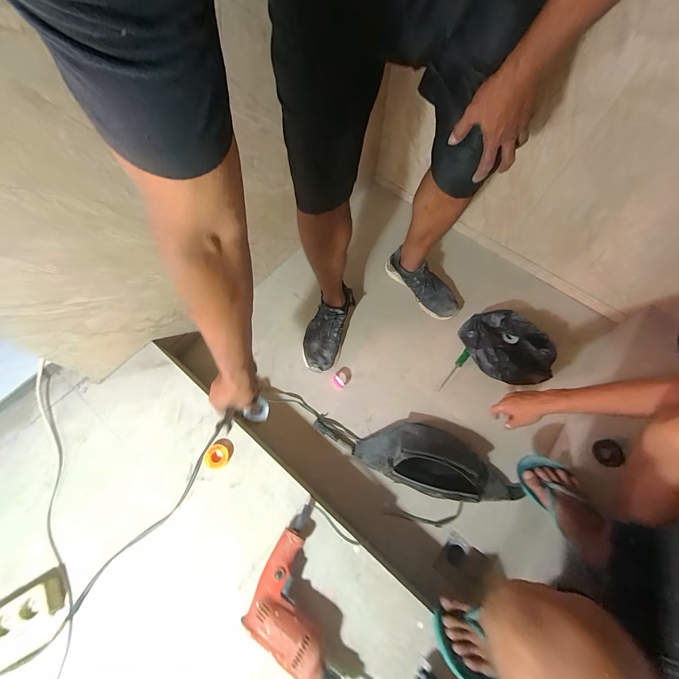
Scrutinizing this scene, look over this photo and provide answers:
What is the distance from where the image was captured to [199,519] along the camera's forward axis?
0.638 meters

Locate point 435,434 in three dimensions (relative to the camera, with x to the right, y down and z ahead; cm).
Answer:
(26.4, 25.9, 82.0)

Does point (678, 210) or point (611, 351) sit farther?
point (611, 351)

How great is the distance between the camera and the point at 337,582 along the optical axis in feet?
1.982

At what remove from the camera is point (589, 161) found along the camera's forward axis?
2.403 feet

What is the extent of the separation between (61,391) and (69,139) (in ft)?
1.899

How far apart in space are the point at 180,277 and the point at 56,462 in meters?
0.685

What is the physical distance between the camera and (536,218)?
908 mm

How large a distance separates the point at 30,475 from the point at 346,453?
709mm

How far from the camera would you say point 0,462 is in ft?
2.181

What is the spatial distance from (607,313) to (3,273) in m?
1.442

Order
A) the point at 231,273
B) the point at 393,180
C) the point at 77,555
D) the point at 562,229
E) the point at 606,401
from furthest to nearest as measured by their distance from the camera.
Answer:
1. the point at 393,180
2. the point at 562,229
3. the point at 77,555
4. the point at 606,401
5. the point at 231,273

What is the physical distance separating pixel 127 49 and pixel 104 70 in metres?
0.020

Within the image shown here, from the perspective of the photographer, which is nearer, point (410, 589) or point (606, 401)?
point (606, 401)

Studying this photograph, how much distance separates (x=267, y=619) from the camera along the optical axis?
53.4 cm

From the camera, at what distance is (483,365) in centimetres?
88.7

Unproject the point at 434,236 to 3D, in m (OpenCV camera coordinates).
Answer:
(0.253, -0.275, 0.801)

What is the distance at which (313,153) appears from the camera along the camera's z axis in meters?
0.491

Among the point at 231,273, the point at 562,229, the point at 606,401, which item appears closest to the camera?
the point at 231,273

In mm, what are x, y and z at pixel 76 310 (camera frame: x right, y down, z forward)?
(-517, -58, 588)

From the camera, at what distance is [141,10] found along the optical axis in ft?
0.490

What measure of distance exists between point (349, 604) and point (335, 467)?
0.926ft

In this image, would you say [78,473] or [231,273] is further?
[78,473]
